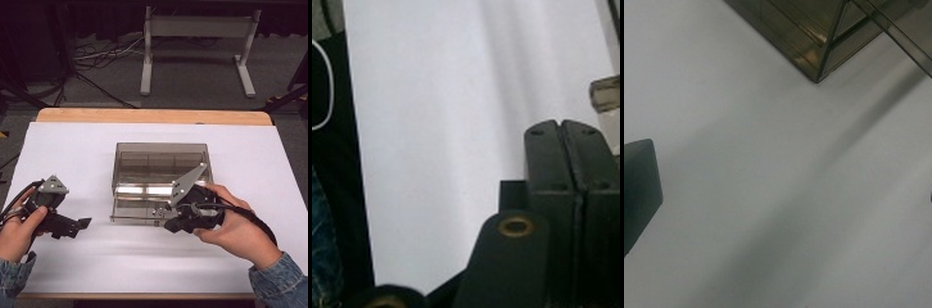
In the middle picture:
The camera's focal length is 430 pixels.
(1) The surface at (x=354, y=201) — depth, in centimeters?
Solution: 32.8 centimeters
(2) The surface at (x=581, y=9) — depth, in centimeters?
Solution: 22.2 centimeters
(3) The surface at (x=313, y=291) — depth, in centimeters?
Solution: 28.5 centimeters
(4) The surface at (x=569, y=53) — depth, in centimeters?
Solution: 21.9 centimeters
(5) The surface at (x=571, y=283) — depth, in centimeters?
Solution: 8.1 centimeters
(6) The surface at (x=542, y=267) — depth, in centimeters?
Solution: 6.2 centimeters
